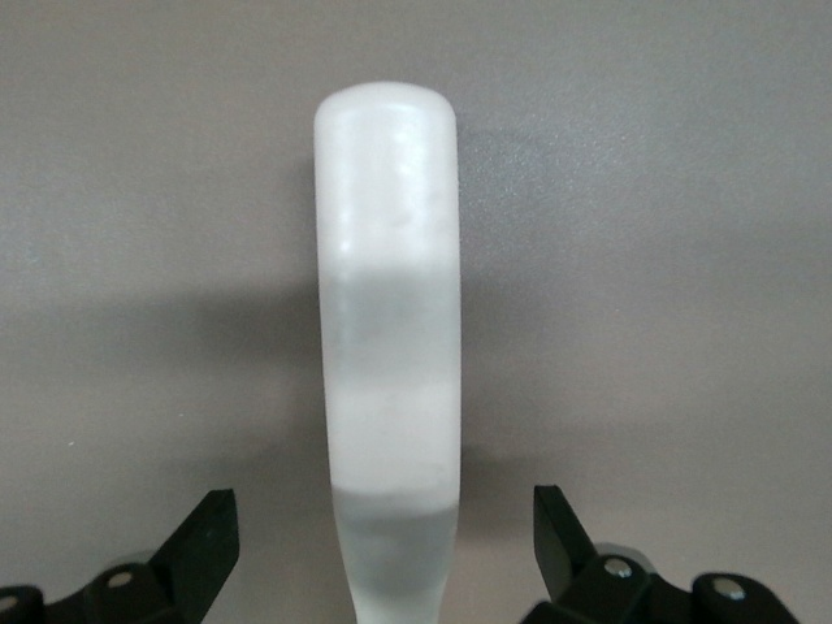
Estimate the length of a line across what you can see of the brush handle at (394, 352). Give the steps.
Physical span: about 3.8 cm
Endpoints: (323, 355), (460, 351)
Span in pixels = sqrt((460 - 323)^2 + (355 - 351)^2) = 137 px
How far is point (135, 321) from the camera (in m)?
0.18
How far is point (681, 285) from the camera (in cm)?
17.8
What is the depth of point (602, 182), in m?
0.17
